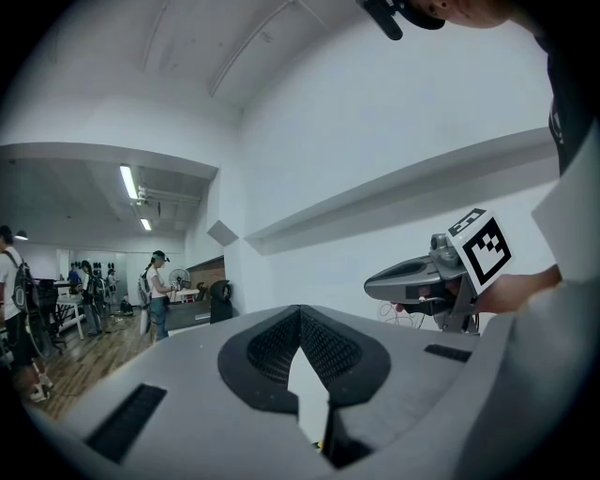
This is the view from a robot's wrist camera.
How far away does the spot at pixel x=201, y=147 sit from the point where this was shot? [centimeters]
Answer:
98.2cm
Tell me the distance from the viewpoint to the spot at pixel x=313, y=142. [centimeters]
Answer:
62.3cm
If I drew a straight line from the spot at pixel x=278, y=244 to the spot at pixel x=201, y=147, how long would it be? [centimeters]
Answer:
112.2cm
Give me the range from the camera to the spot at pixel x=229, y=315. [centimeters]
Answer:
89.1cm
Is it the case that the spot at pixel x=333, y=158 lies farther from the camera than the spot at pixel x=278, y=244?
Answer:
no
